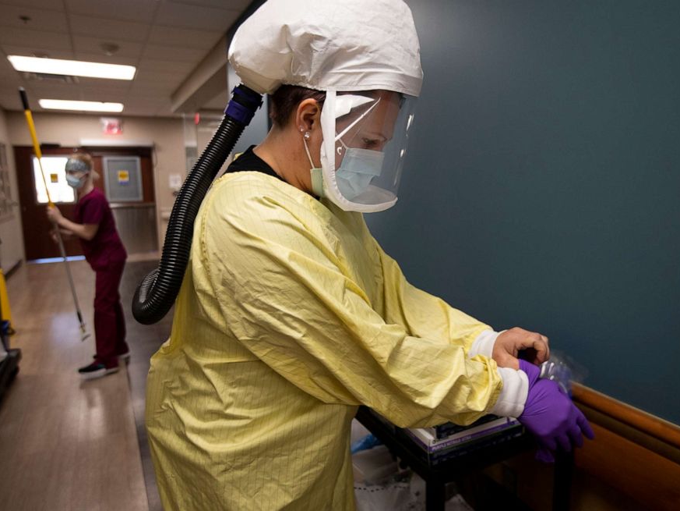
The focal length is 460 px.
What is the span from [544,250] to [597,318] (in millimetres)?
221

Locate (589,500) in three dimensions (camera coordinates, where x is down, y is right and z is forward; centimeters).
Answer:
(68, 69, 125)

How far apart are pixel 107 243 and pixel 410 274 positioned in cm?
221

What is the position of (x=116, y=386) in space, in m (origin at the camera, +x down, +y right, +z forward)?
(0.84, -1.43, 2.94)

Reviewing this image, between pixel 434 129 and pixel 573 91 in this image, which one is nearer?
pixel 573 91

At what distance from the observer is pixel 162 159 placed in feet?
27.7

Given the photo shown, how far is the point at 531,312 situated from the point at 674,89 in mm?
645

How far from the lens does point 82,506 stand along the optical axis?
189 cm

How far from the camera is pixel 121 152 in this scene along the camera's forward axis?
8.30 meters

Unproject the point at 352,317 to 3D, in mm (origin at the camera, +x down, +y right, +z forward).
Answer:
(91, 19, 670)

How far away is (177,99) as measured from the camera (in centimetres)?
645

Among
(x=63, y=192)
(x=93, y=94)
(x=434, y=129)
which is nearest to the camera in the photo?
(x=434, y=129)

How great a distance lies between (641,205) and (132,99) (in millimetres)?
7201

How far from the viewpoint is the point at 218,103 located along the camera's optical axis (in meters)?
6.51

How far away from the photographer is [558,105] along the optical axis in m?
1.17

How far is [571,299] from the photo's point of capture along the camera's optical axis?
3.87 feet

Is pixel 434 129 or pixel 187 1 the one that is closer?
pixel 434 129

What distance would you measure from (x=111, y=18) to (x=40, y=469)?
319 centimetres

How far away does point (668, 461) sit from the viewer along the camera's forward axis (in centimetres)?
97

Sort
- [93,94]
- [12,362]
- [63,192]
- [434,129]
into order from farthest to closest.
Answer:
[63,192] → [93,94] → [12,362] → [434,129]

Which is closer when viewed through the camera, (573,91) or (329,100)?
(329,100)

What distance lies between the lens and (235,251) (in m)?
0.69

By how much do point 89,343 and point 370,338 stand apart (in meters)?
3.66
